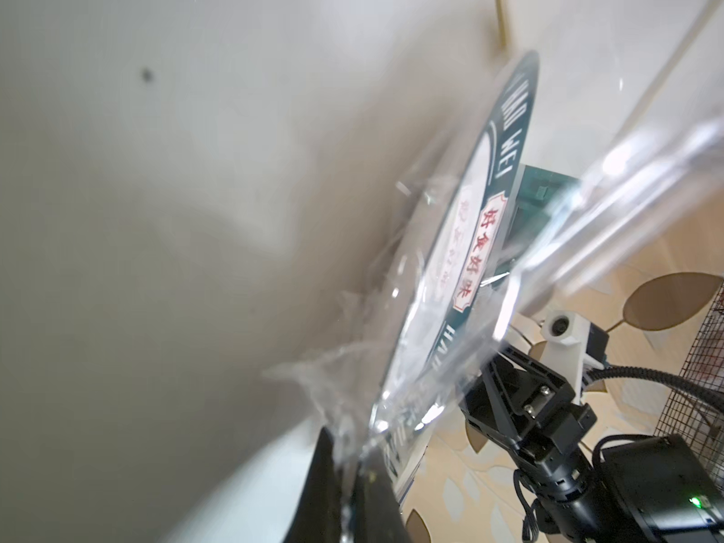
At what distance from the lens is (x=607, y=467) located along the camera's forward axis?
254mm

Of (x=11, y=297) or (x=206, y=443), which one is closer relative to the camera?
(x=11, y=297)

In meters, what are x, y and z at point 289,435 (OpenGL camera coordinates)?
(-0.024, -0.050, -0.097)

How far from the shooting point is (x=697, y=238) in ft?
1.903

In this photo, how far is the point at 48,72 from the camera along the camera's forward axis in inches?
1.06

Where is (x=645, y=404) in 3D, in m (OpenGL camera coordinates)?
(0.509, -0.224, -0.573)

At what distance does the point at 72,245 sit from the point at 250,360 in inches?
1.66

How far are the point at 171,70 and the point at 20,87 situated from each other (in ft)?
0.045

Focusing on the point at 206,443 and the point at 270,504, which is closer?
the point at 206,443

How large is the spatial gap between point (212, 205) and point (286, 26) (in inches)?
1.04

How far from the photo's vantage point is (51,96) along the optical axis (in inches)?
1.09

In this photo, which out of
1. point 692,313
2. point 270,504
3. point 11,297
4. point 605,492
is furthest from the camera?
point 692,313

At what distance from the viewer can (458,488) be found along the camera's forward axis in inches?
26.54

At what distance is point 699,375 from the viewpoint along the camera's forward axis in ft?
1.588

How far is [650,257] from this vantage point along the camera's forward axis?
605 millimetres

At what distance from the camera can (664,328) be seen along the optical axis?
579 millimetres

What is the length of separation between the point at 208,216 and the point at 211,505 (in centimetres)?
7.3
